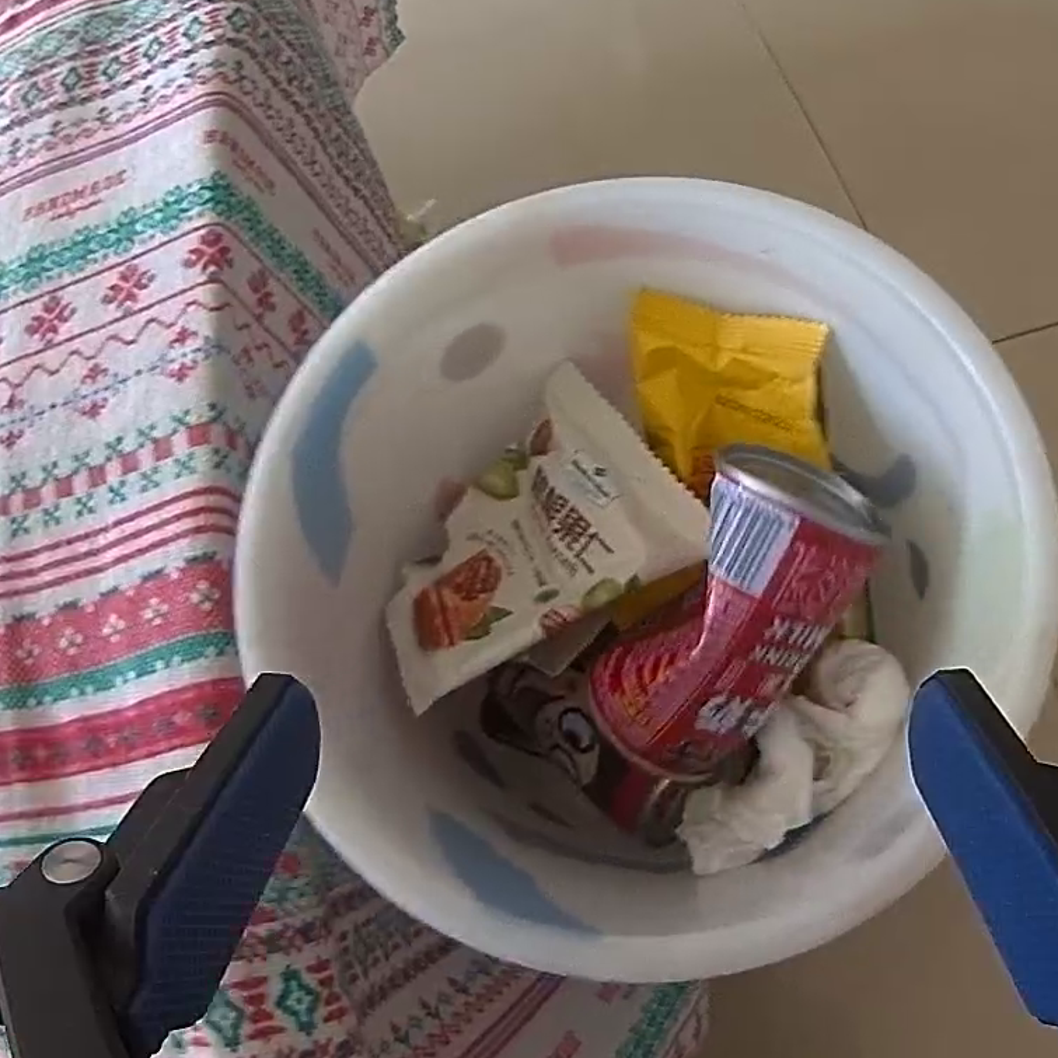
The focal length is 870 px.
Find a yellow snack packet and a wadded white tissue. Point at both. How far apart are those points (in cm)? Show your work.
Yellow snack packet: pixel (725, 379), depth: about 24.4 cm
Wadded white tissue: pixel (823, 743), depth: about 22.8 cm
Gap in the image plane: about 10.6 cm
Depth gap = 24.4 - 22.8 = 1.6 cm
Distance = sqrt(gap in the image plane^2 + depth gap^2) = sqrt(10.6^2 + 1.6^2) = 10.7 cm
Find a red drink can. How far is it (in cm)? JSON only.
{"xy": [739, 617], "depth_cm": 20.8}
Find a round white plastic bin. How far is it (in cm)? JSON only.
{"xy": [1005, 449], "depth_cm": 18.2}
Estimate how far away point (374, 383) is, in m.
0.219
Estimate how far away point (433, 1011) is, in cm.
21.5
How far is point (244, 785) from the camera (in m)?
0.085
